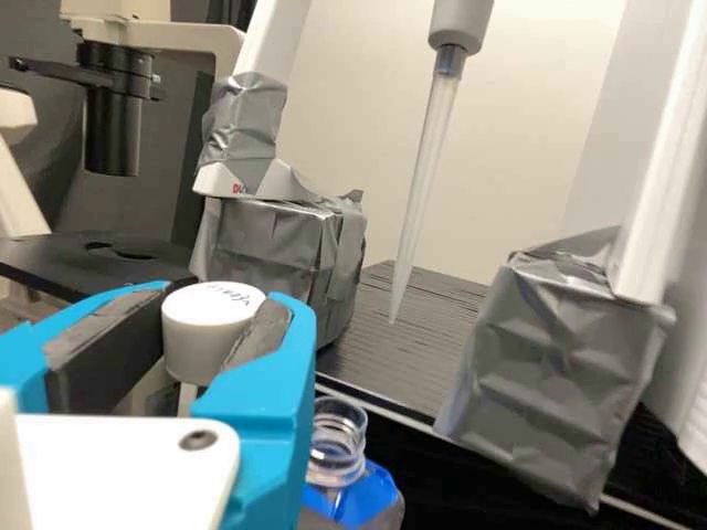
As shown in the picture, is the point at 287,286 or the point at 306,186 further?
the point at 306,186

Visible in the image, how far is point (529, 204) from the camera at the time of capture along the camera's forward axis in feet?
2.478

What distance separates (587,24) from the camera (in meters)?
0.699

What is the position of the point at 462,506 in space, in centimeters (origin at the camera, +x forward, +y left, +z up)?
(31.6, -7.1, -15.6)

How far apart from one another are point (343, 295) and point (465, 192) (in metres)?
0.474

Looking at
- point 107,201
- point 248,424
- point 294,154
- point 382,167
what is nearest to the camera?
point 248,424

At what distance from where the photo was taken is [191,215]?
127.1cm

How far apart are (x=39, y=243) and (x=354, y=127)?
0.559 m

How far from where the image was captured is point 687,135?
22.9 cm

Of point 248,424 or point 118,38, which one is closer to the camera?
point 248,424

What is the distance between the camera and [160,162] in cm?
117.3

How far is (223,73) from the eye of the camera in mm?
360

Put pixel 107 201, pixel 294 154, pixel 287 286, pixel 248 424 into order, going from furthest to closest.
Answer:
1. pixel 107 201
2. pixel 294 154
3. pixel 287 286
4. pixel 248 424

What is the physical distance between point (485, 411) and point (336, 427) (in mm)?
88

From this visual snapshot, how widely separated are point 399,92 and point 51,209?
2.723 feet

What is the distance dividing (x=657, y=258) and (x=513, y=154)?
567 mm

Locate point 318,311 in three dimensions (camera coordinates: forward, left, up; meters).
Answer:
(0.361, 0.026, -0.035)

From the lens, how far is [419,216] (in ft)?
0.929

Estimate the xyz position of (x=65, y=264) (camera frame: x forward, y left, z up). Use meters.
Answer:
(0.416, 0.245, 0.001)

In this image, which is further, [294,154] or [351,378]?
[294,154]

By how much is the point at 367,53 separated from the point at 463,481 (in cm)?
74.2

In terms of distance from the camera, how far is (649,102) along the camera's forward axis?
0.354m

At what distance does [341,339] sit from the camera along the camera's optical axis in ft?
1.394
